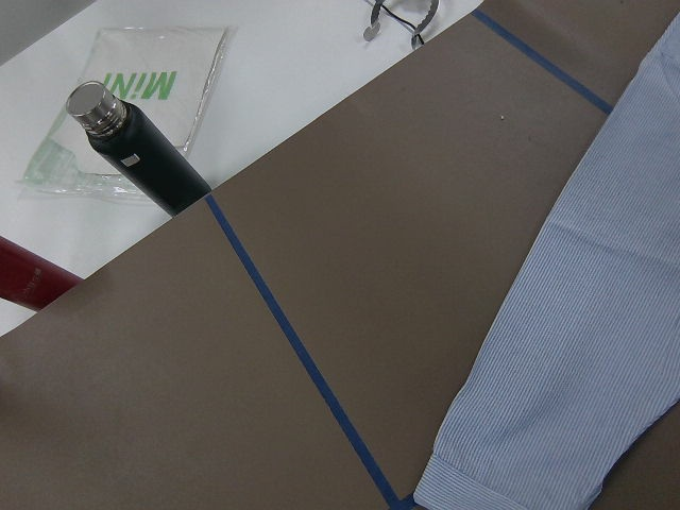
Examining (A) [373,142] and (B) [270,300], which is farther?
(A) [373,142]

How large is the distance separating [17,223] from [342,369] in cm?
65.0

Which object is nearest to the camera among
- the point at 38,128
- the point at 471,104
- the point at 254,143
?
the point at 471,104

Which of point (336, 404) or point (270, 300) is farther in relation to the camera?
point (270, 300)

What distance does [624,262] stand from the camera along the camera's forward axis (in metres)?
0.446

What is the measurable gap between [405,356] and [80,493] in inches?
13.67

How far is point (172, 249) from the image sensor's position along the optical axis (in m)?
0.578

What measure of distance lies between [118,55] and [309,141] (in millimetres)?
561

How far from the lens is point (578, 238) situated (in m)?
0.464

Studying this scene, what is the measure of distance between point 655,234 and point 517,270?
125mm

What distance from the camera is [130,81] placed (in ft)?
2.915

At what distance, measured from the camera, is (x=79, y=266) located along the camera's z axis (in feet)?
2.425

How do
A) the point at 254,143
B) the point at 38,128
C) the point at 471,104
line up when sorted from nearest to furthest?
the point at 471,104
the point at 254,143
the point at 38,128

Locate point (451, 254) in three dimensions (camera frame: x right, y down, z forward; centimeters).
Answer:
(11.0, -0.3, 49.1)

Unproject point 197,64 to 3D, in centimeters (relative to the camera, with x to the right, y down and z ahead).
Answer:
(-25.0, -33.7, 86.0)

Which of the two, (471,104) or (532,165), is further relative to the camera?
(471,104)

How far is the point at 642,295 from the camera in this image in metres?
0.432

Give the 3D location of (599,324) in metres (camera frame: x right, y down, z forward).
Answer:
(0.226, 0.058, 0.430)

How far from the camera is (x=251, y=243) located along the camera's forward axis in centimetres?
55.4

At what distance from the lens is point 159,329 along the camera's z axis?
538 mm

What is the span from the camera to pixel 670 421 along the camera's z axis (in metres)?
0.391

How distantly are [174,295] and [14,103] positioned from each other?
68.3 cm

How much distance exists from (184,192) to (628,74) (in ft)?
1.798
